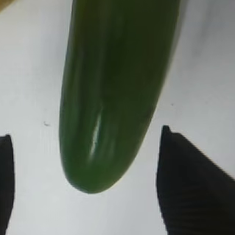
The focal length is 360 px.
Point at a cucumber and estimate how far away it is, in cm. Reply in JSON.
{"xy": [124, 28], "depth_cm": 15.1}
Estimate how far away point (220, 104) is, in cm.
18.7
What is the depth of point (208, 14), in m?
0.18
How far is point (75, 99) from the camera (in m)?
0.16
